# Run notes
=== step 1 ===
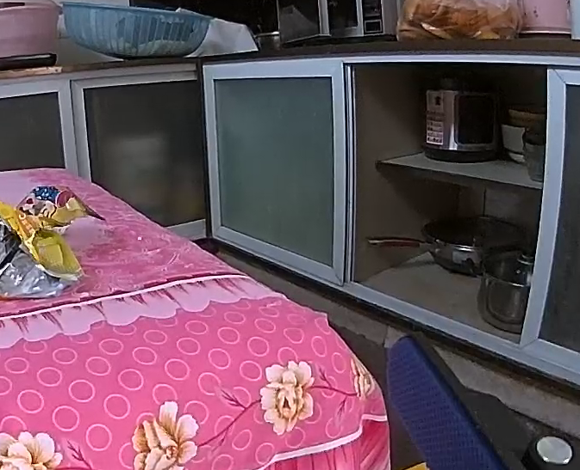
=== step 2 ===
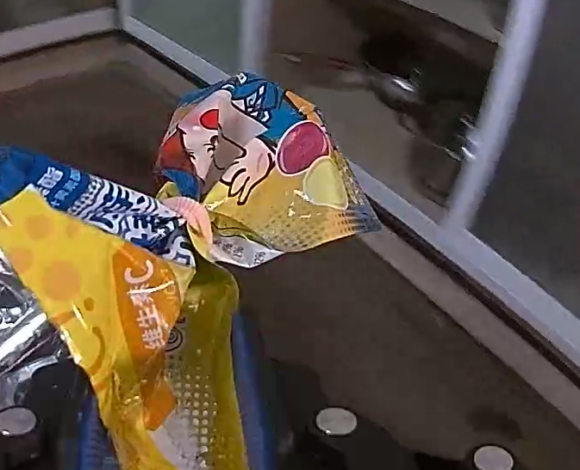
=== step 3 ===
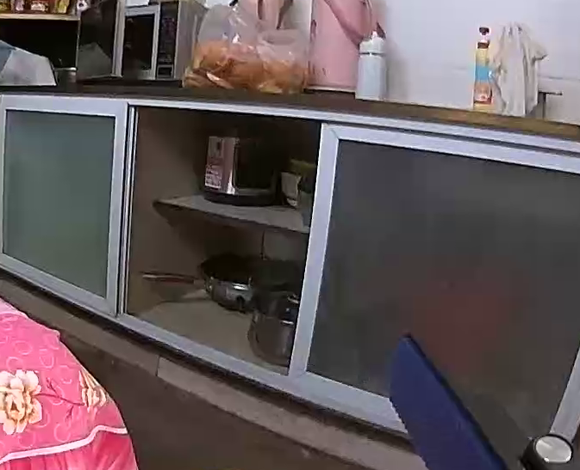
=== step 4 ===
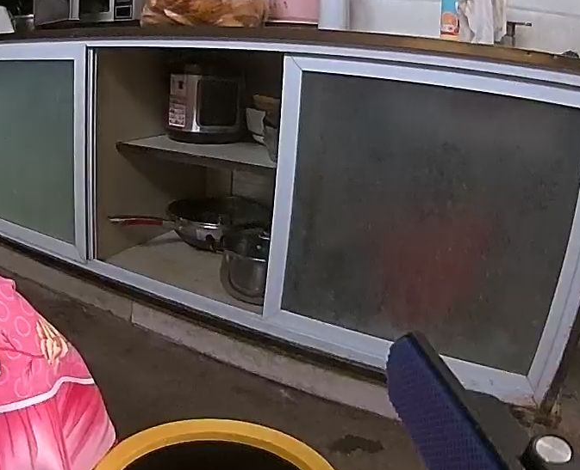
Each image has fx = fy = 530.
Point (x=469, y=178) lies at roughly 88cm from the camera.
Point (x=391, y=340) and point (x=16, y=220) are 111cm apart.
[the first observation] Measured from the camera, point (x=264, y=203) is 158cm away.
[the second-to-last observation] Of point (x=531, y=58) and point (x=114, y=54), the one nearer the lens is point (x=531, y=58).
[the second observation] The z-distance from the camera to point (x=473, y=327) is 91cm.
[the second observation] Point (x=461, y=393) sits 84cm from the camera.
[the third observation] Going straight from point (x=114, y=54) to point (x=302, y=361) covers 96cm.
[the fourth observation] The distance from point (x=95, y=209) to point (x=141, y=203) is 19cm.
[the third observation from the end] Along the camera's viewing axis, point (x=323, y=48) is 116cm out.
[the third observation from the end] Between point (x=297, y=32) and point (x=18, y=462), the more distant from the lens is point (x=297, y=32).
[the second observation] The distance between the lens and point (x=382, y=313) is 94cm.
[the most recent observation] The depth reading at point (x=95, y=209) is 128cm.
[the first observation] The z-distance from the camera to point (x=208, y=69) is 163cm.
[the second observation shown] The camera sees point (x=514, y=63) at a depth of 65cm.
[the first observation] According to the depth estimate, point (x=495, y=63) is 94cm from the camera.
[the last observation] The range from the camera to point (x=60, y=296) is 140cm.
